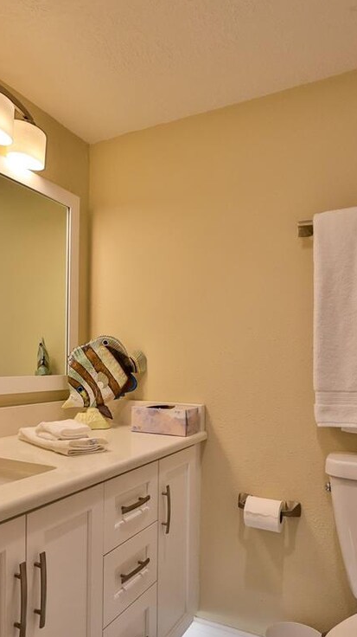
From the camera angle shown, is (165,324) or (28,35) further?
(165,324)

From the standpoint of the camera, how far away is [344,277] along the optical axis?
1521 mm

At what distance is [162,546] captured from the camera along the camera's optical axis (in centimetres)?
144

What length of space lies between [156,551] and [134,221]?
52.4 inches

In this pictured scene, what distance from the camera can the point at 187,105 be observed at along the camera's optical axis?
187 centimetres

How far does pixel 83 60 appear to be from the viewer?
1.57 metres

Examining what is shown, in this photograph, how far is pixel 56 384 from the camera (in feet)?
5.97

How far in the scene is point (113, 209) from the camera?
206 centimetres

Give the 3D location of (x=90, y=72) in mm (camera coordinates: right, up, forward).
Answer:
(-315, 853, 1638)

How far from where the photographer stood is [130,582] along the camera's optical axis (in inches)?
48.6

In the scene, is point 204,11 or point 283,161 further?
point 283,161

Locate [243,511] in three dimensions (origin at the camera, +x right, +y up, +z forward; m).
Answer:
(0.24, -0.73, 1.65)

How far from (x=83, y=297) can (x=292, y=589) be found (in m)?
1.46

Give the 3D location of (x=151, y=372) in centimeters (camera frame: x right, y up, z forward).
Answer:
(-12, -24, 190)

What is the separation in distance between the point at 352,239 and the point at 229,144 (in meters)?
0.66

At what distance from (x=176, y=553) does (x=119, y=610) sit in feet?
1.33

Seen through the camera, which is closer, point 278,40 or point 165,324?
point 278,40

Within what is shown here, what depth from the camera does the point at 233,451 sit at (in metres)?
1.73

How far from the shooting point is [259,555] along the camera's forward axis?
165 cm

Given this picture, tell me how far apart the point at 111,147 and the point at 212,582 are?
6.28 feet

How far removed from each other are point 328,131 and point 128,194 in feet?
2.71
